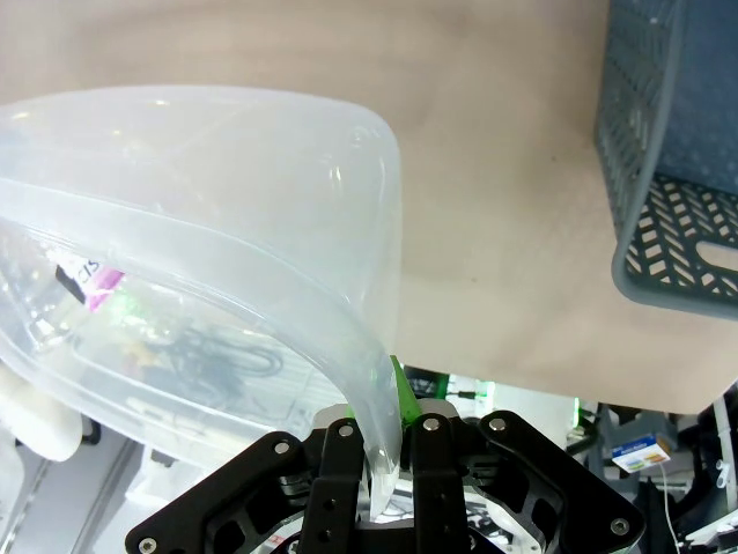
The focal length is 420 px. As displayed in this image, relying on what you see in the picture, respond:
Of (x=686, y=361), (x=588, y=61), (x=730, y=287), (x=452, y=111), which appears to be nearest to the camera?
(x=730, y=287)

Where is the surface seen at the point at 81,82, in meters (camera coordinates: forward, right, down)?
(0.298, -0.270, -0.184)

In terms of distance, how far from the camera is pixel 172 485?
0.859m

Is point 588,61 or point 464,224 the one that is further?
point 464,224

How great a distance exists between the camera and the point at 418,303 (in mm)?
387

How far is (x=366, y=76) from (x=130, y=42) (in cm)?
20.3

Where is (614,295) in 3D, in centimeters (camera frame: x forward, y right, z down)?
(31.8, 21.1, 1.5)

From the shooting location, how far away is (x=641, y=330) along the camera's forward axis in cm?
33.6

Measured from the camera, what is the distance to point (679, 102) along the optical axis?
0.648 feet

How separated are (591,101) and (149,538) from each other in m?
0.297

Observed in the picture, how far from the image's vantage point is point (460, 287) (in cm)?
36.0

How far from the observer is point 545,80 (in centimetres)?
22.4

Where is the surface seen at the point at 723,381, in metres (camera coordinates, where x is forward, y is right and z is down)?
(0.346, 0.408, 0.117)

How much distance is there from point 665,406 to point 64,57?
0.755m

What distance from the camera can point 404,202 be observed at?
315 mm

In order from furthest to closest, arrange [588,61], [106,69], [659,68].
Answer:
[106,69]
[588,61]
[659,68]

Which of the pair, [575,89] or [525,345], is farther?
[525,345]

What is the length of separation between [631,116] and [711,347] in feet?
1.050

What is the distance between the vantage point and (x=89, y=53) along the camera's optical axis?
0.277 meters

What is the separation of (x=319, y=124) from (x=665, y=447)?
1640 millimetres

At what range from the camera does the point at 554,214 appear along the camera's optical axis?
0.940 feet

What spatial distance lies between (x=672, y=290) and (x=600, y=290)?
0.165m

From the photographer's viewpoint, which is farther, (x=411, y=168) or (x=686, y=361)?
(x=686, y=361)
